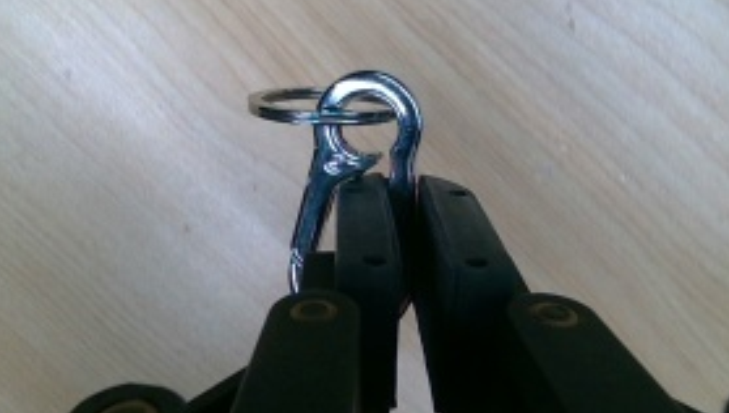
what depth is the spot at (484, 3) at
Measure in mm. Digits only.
158
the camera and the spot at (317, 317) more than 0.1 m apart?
no
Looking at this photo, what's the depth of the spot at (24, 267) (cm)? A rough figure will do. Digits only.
17
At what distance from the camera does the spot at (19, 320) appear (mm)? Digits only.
175
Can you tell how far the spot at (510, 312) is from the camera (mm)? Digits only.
73
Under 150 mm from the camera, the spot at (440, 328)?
yes
